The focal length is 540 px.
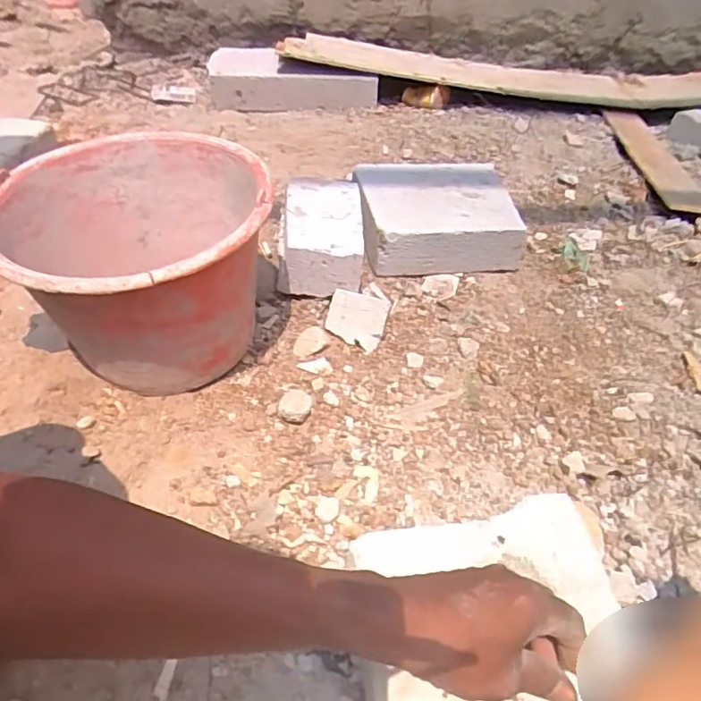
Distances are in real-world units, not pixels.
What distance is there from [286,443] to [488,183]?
51.4 cm

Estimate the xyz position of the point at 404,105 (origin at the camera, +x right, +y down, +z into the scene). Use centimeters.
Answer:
(11.5, -52.0, 115.8)

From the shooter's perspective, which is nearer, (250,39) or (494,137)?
(494,137)

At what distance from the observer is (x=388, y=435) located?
1.961 ft

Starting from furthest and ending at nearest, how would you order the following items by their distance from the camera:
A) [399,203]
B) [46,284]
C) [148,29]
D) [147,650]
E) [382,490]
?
[148,29]
[399,203]
[382,490]
[46,284]
[147,650]

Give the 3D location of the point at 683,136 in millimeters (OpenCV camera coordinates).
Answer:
(641, -412, 1049)

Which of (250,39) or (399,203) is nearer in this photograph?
(399,203)

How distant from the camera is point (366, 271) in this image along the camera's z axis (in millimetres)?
794

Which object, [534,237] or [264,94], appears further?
[264,94]

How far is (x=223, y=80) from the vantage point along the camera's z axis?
1.152 meters

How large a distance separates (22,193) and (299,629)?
0.520 metres

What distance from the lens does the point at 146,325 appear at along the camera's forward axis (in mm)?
513

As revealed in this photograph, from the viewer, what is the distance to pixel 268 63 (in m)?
1.180

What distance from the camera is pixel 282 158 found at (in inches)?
41.32

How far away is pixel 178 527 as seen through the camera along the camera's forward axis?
12.20 inches

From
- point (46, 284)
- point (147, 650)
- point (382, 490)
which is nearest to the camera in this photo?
point (147, 650)

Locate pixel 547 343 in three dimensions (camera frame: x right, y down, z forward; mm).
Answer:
(256, -9, 709)

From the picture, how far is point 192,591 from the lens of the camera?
28.5cm

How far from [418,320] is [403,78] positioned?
706mm

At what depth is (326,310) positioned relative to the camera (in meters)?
0.730

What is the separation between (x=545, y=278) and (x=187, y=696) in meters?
0.672

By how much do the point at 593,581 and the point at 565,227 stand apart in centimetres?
61.8

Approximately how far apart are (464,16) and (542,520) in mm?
1159
